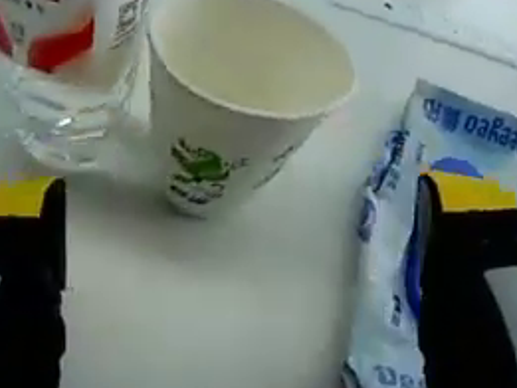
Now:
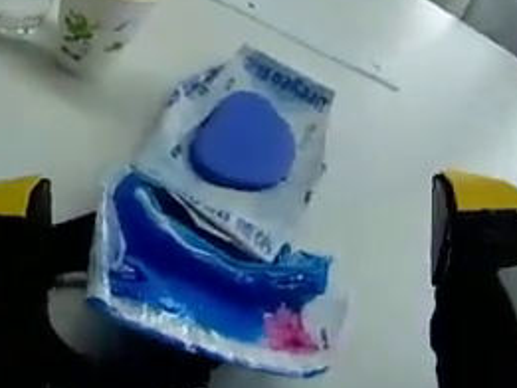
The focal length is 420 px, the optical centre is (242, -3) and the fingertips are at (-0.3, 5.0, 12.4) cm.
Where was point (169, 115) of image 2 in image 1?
[371, 253]
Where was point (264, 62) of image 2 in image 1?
[450, 103]
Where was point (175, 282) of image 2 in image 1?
out of view
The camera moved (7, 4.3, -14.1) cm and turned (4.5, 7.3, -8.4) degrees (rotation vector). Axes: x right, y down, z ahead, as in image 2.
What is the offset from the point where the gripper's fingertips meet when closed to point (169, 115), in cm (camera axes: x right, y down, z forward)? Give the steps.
In image 1: (371, 253)
Lens distortion: too large to triangulate
Depth ≈ 28.5 cm
Right of the camera ≈ -5.2 cm
Down from the camera ≈ 8.4 cm
From the fingertips = (right, down, depth) − fingertips = (-5.2, 8.4, 28.5) − (-0.3, 5.0, 12.4) = (-4.9, 3.4, 16.1) cm
Between the fingers? no
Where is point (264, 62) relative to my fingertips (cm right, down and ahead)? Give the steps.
In image 1: (450, 103)
Lens distortion: too large to triangulate
Depth ≈ 38.9 cm
Right of the camera = (x − centre x) × depth / focal length = (264 − 242) × 38.9 / 420 = 2.0 cm
Down from the camera = (y − centre y) × depth / focal length = (62 − (-3)) × 38.9 / 420 = 6.0 cm
From the fingertips = (right, down, depth) − fingertips = (2.0, 6.0, 38.9) − (-0.3, 5.0, 12.4) = (2.3, 1.0, 26.5) cm
Between the fingers? no
